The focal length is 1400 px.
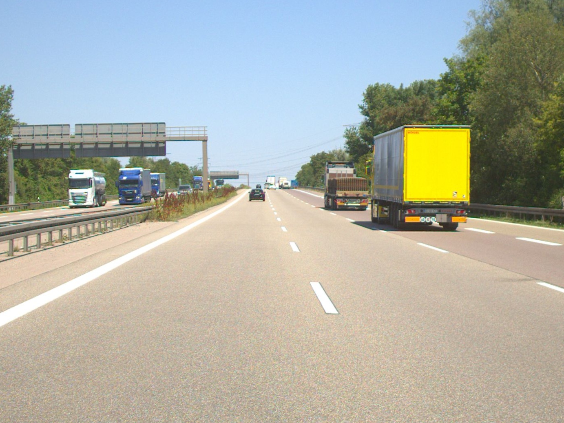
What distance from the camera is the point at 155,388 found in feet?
35.1

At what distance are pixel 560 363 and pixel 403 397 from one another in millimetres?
2724

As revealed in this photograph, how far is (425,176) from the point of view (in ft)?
172

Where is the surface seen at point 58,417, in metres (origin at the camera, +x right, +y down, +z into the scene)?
(-1.49, 1.36, 9.33)

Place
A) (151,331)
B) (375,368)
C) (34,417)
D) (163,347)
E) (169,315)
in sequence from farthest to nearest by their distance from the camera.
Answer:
1. (169,315)
2. (151,331)
3. (163,347)
4. (375,368)
5. (34,417)

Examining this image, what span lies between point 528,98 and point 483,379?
6931 centimetres

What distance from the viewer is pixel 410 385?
36.2ft

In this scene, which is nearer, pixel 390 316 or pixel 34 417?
pixel 34 417

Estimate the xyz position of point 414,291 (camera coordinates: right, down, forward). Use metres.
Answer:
(2.03, 1.21, 21.39)

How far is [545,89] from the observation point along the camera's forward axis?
260ft

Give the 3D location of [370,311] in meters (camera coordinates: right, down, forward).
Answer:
(1.13, 1.26, 17.82)

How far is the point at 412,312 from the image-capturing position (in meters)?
17.6

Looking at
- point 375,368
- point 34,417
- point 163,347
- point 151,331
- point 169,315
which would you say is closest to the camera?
point 34,417

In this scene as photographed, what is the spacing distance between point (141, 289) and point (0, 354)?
27.8ft

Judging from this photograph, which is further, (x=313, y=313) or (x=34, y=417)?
(x=313, y=313)

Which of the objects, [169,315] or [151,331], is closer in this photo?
[151,331]

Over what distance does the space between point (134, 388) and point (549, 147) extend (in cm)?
7075

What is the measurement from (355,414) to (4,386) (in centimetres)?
291

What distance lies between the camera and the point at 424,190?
5245 cm

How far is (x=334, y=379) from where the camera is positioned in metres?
11.3

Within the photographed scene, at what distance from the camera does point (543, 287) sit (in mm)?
22069

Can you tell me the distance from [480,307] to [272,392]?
8393 mm

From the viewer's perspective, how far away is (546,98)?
7880 cm
